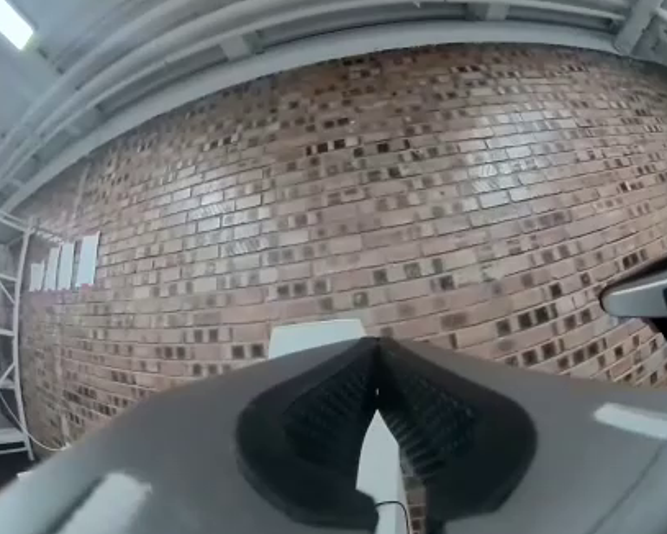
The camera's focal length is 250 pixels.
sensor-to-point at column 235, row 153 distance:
1.00 m
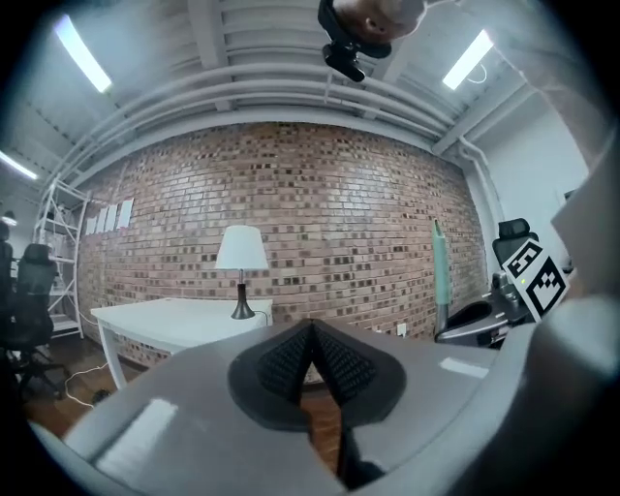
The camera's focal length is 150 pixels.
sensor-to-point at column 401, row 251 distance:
1.11 m
